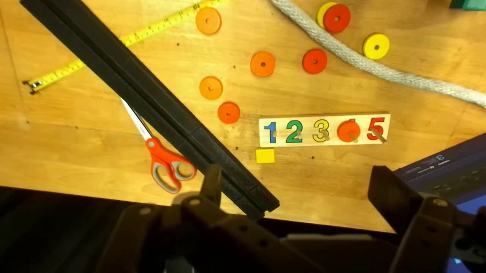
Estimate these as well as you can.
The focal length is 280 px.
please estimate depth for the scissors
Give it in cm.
~50.4 cm.

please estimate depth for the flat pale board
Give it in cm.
~46.5 cm.

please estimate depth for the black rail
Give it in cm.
~45.5 cm.

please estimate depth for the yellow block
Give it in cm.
~49.4 cm.

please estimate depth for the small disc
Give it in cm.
~46.1 cm.

